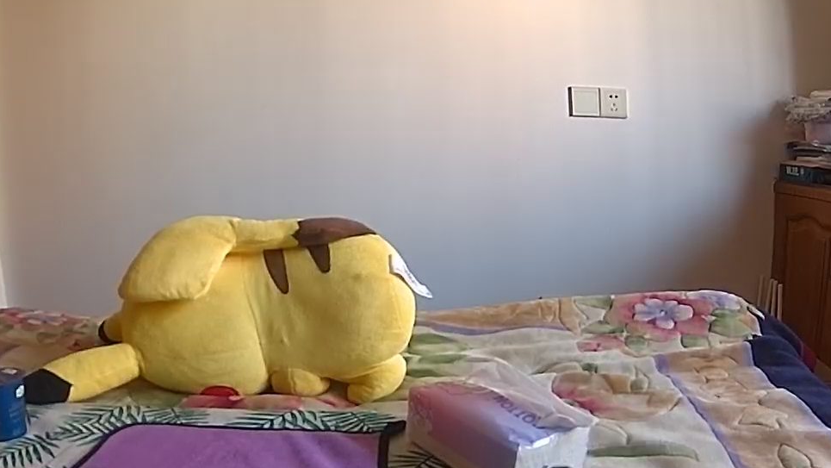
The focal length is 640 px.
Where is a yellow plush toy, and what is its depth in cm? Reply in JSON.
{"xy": [288, 305], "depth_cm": 78.0}
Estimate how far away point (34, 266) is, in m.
1.97
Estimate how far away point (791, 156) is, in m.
1.46
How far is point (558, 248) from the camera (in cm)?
170.7
